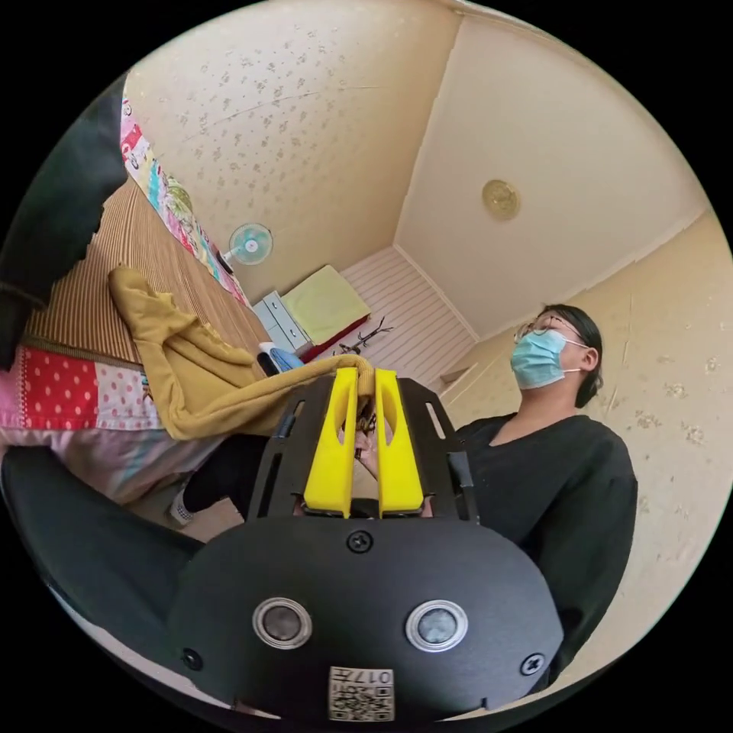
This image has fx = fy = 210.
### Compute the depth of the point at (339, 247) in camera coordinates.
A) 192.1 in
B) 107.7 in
B) 107.7 in

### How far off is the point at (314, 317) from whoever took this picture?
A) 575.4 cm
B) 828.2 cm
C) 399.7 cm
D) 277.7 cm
D) 277.7 cm

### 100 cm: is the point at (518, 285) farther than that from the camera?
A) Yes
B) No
A) Yes

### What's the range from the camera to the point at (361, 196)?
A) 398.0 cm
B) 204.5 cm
B) 204.5 cm

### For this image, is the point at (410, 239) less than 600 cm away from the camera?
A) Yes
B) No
A) Yes

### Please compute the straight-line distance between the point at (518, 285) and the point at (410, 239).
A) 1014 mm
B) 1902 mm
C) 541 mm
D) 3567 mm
B) 1902 mm

